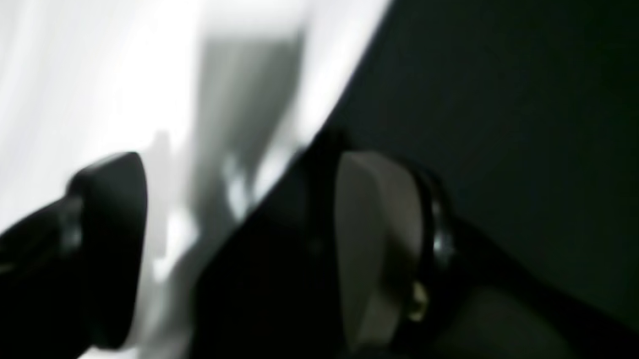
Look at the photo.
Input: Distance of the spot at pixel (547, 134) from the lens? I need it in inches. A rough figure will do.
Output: about 6in
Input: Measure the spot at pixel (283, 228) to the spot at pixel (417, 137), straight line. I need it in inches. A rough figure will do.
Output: about 2in
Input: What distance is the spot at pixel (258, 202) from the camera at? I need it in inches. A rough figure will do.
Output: about 7in
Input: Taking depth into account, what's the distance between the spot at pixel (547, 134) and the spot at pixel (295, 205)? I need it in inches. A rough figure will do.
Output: about 3in
